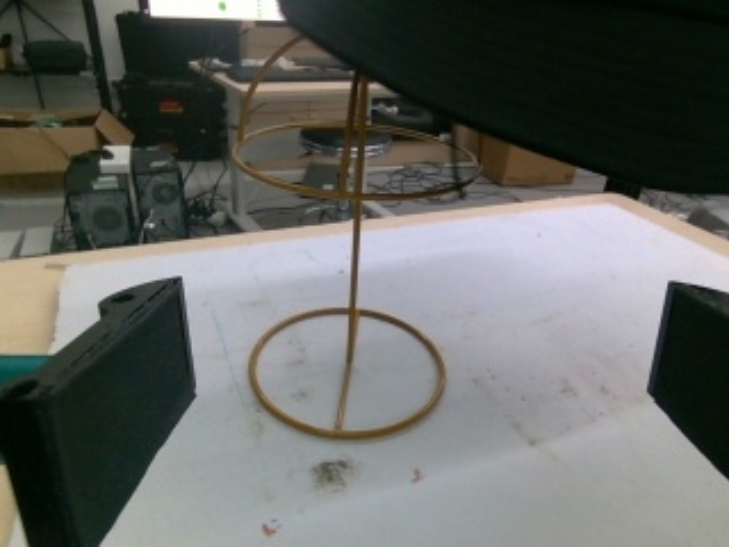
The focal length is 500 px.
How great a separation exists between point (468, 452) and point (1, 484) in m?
0.296

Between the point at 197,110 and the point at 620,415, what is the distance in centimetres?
279.7

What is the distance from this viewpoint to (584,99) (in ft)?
0.575

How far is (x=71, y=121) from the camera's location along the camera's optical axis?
8.097 feet

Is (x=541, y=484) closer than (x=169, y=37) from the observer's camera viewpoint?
Yes

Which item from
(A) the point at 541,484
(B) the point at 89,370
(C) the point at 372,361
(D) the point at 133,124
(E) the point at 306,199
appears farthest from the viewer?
(D) the point at 133,124

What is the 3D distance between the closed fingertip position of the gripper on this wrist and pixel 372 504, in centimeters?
23.2

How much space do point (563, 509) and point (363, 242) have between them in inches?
15.09

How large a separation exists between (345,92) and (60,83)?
6.832 feet

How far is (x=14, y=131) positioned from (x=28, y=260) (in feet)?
6.880

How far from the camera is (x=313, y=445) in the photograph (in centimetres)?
33.8

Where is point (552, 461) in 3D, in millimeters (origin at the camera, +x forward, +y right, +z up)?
(339, 130, -130)

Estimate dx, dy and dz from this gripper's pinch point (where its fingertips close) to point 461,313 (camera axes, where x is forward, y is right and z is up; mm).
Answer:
(381, 86, -32)

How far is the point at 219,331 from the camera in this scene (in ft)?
1.451

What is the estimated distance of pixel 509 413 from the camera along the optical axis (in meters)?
0.376

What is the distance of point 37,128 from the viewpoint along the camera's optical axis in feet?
7.381

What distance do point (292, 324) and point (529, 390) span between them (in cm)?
21.4

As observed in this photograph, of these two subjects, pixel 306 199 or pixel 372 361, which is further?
pixel 306 199

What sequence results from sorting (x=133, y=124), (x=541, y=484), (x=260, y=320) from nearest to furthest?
(x=541, y=484) < (x=260, y=320) < (x=133, y=124)

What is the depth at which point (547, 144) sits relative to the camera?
170 mm

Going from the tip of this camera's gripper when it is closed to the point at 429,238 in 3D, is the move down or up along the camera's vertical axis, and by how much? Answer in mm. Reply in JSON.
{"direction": "up", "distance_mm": 53}

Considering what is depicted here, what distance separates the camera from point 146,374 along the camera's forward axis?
78mm

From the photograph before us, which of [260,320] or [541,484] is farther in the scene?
[260,320]

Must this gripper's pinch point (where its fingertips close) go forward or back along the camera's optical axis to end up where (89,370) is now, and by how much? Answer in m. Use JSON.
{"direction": "back", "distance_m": 0.049}

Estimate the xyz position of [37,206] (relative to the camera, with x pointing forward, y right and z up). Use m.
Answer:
(2.229, -1.468, 0.302)

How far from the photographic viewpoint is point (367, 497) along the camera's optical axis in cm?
30.6

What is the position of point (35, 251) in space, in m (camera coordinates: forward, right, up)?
(1.543, -1.023, 0.067)
